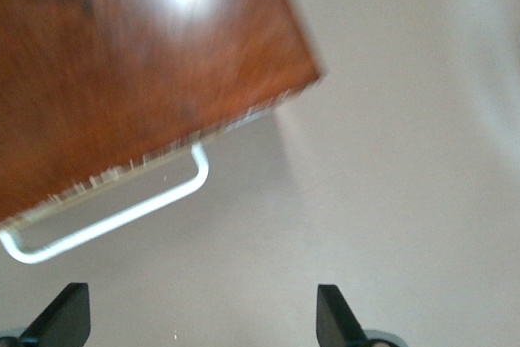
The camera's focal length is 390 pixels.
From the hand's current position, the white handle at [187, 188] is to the left.
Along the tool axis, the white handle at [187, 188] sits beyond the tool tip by 28.5 cm.
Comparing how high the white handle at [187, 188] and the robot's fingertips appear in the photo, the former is higher.
